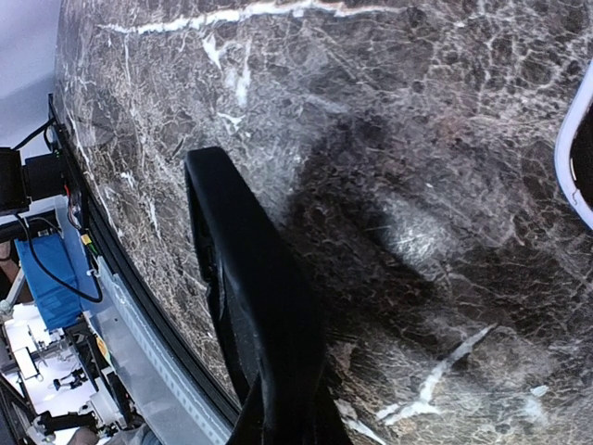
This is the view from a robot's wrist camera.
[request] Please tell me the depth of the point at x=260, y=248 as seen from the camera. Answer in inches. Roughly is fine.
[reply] Around 2 in.
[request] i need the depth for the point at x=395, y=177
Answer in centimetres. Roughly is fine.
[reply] 9 cm, roughly.
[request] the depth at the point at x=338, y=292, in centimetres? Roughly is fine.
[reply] 12 cm.
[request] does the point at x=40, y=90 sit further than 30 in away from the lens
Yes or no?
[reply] No
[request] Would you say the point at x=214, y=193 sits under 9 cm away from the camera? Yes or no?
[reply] Yes
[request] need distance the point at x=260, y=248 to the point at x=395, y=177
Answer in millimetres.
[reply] Straight line: 52 mm.
